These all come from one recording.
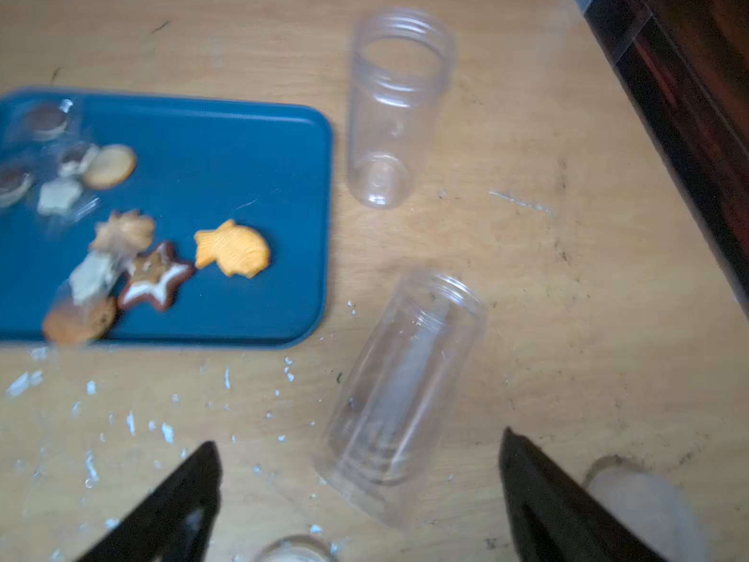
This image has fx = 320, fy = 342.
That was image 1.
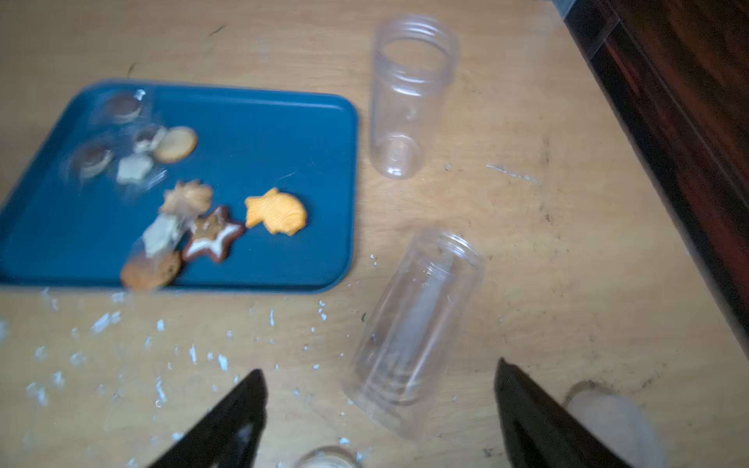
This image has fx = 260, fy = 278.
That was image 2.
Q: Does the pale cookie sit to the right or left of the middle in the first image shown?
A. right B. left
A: B
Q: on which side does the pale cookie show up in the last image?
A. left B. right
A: A
